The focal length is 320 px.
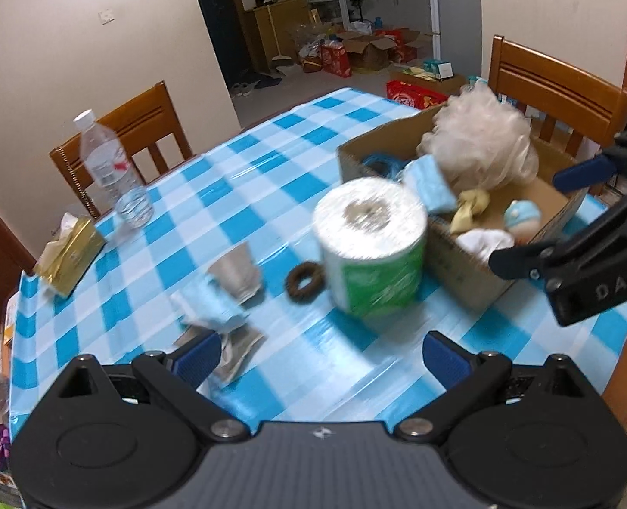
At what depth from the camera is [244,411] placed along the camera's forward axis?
0.273 meters

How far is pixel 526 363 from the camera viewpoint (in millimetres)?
244

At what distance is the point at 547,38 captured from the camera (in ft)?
3.317

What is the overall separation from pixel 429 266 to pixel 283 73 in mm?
3666

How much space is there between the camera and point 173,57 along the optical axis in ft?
5.134

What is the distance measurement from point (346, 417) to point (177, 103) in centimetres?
208.3

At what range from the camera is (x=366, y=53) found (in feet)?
8.801

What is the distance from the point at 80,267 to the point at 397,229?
0.506 metres

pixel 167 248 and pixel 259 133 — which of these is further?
pixel 259 133

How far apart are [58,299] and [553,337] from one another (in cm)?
71.6

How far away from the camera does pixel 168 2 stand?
51.82 inches

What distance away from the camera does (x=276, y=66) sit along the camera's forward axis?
3.333 m

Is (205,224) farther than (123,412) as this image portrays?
Yes

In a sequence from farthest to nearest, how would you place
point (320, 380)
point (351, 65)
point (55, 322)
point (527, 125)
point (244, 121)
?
point (351, 65), point (244, 121), point (55, 322), point (527, 125), point (320, 380)

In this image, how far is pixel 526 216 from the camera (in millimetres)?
291

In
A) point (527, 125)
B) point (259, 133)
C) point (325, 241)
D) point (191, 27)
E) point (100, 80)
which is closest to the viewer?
point (325, 241)

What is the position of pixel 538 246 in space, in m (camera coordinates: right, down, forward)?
(0.110, -0.004, 0.129)

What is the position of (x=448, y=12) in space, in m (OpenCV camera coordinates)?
(0.907, -1.660, 1.577)

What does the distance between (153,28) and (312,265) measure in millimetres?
1939

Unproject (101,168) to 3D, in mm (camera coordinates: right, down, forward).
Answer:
(-323, -131, 399)

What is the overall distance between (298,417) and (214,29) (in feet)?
13.299

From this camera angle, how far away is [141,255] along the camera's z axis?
452mm

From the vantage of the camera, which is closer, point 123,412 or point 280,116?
point 123,412
